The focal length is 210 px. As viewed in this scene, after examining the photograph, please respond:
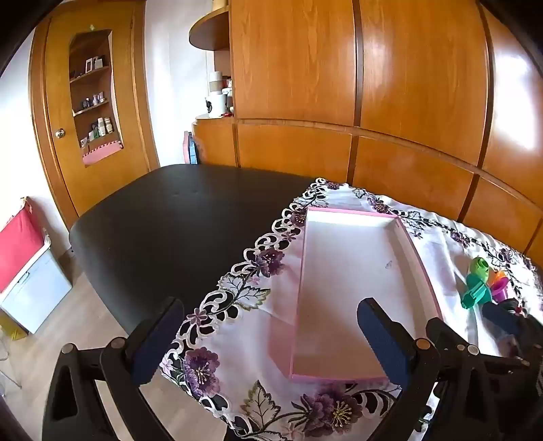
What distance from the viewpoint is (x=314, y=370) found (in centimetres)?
18.2

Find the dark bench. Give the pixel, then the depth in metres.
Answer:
[170,221], 0.430 metres

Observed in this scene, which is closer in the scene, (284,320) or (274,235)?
(284,320)

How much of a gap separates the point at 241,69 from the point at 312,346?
69.9cm

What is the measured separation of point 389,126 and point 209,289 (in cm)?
54.2

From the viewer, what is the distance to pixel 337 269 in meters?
0.29

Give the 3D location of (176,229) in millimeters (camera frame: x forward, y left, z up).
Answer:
(403, 192, 17)

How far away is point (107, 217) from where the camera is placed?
18.59 inches

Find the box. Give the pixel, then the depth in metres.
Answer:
[352,282], 0.273 metres

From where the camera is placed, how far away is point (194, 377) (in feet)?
0.60

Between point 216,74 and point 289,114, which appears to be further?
point 216,74

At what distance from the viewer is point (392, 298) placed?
0.802 ft

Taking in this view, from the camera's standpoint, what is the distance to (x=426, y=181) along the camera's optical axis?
0.44 meters

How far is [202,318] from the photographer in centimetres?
24.1

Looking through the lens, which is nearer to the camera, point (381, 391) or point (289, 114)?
point (381, 391)

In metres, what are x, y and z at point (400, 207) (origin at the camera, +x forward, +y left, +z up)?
(0.440, -0.324, 0.075)

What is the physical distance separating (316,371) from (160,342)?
0.17 m

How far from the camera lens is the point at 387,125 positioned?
412 mm

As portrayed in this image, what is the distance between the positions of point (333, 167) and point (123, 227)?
23.13 inches
